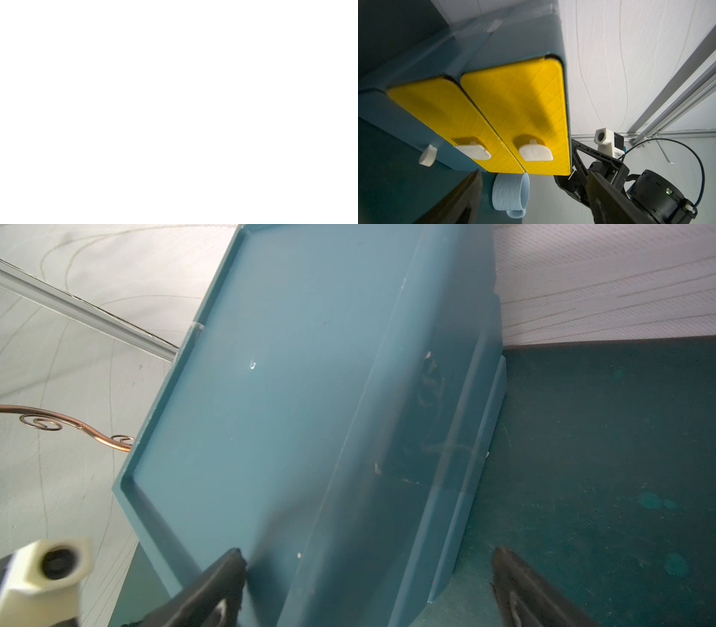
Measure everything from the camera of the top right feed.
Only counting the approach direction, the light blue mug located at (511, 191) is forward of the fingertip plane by 146 millimeters.
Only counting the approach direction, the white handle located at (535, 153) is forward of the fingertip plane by 32 millimeters.
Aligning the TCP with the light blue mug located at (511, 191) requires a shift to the left.
